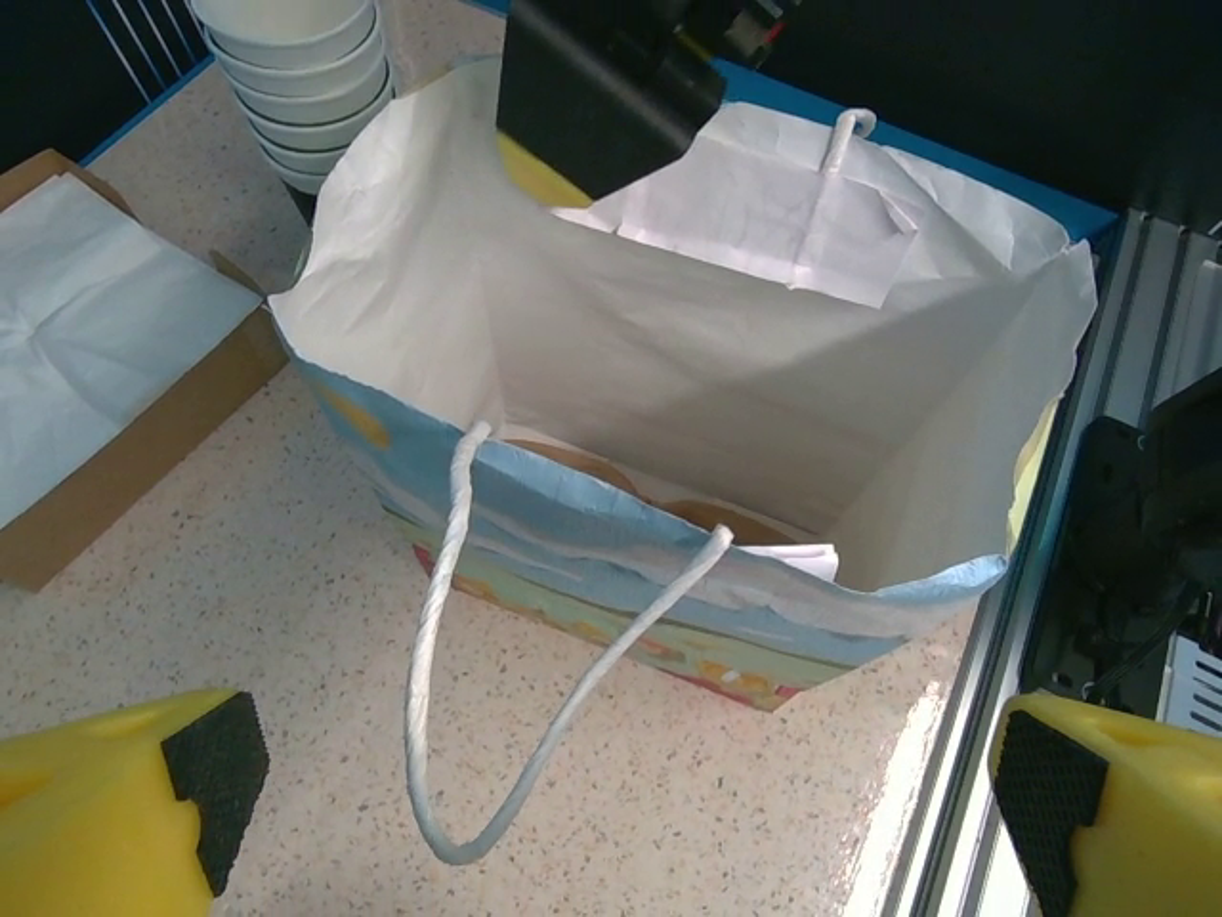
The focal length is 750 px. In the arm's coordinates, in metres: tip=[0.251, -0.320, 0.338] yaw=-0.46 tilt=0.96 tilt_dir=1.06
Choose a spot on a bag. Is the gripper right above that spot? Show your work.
Bag: pixel (632, 323)
Where the gripper would land: (577, 822)
Error right in the picture ≈ 0.016 m
Error up in the picture ≈ 0.198 m
Picture right, in the arm's axes = (cos(yaw), sin(yaw)) = (cos(-0.46), sin(-0.46)) = (0.896, -0.444)
Picture up, in the arm's axes = (-sin(yaw), cos(yaw)) = (0.444, 0.896)
Move = error right * picture right + error up * picture up = 0.016 * (0.896, -0.444) + 0.198 * (0.444, 0.896) = (0.102, 0.170) m
New position = tip + move = (0.251, -0.320) + (0.102, 0.170) = (0.353, -0.150) m
Distance to move = sqrt(0.102^2 + 0.170^2) = 0.198 m
Lined up (within 0.02 m)? 0.198 >= 0.02, so no
